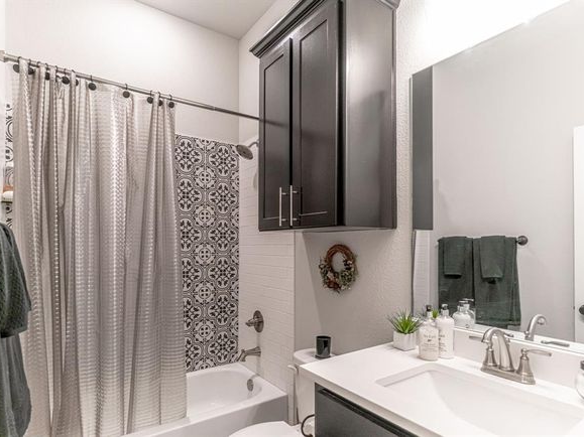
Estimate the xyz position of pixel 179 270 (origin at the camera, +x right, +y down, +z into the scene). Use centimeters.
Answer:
(-58, 27, 183)

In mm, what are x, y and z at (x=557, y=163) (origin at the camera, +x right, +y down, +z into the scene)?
(759, -157, 987)

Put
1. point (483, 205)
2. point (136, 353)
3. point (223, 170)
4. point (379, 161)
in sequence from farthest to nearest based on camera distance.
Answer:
point (223, 170), point (136, 353), point (379, 161), point (483, 205)

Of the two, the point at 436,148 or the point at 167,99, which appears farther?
the point at 167,99

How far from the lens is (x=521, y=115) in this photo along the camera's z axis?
107cm

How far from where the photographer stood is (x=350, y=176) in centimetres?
129

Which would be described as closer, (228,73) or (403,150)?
(403,150)

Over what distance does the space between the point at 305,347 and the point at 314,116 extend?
50.6 inches

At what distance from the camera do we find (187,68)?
2.55m

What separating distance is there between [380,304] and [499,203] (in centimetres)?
64

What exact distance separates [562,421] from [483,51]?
3.67 feet

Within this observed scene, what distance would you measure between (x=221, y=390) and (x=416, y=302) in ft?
5.67

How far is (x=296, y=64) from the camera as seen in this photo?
1523 mm

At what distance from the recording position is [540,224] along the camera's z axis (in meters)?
1.03

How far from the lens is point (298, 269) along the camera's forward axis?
6.76 ft

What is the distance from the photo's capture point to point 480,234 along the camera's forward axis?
1192mm

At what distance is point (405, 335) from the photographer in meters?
1.26

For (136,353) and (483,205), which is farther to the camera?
(136,353)

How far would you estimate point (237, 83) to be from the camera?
2.79 metres

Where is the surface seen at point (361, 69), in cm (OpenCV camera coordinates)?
(27, -57, 135)

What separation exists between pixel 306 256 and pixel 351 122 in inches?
35.5

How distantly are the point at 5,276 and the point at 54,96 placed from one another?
3.61 ft

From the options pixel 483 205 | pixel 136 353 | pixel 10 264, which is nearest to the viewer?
pixel 10 264
